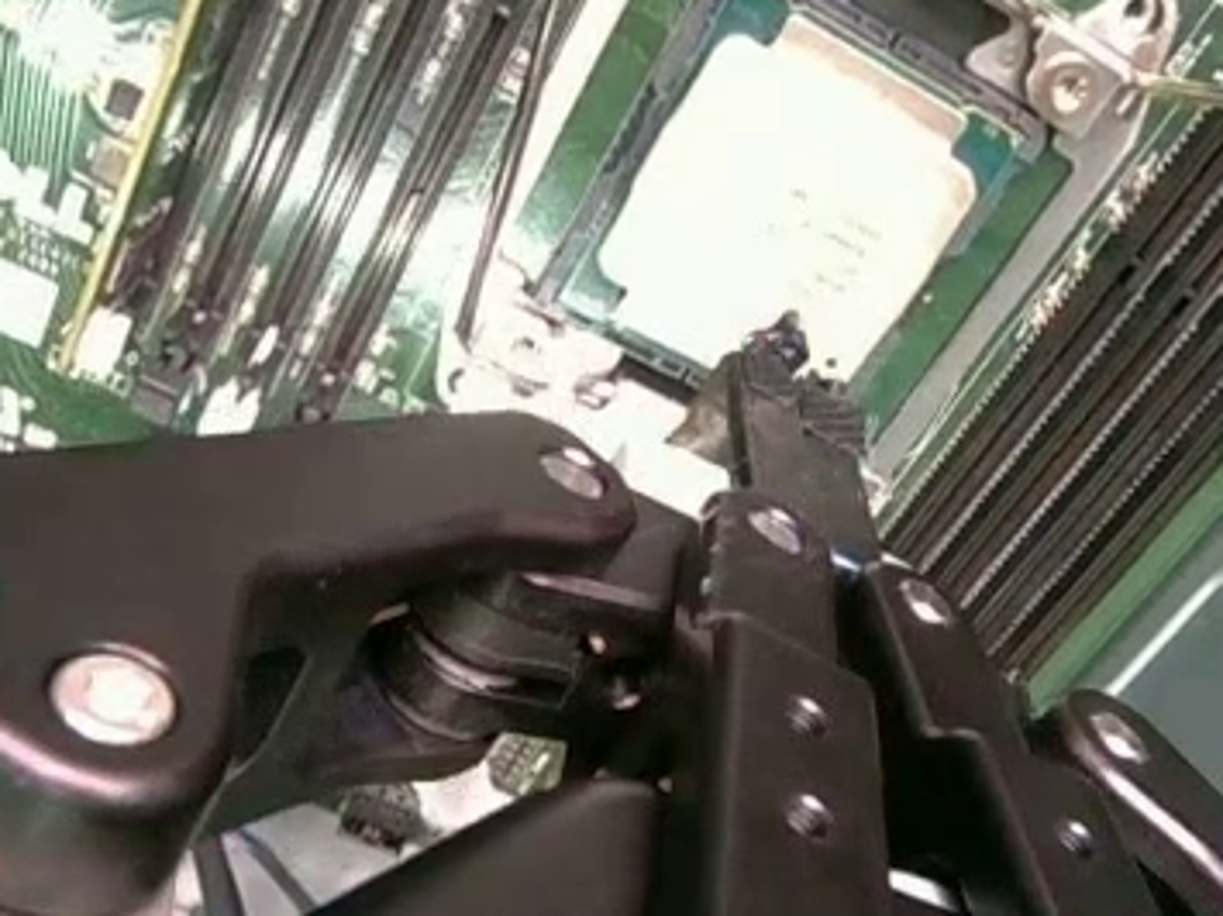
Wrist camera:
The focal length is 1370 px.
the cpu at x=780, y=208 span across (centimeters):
4.2
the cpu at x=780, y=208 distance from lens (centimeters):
18.8
